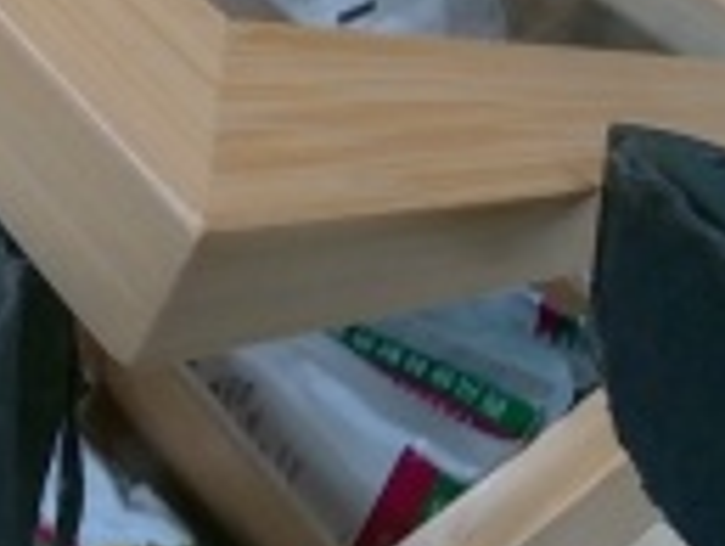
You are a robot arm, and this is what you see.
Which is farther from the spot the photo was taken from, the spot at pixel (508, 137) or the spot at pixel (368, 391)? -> The spot at pixel (368, 391)
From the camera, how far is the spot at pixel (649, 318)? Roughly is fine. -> ~89 mm
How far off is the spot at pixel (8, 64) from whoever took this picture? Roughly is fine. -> ~80 mm
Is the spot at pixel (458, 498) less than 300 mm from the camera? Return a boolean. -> True
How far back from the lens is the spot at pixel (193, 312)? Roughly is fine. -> ~79 mm
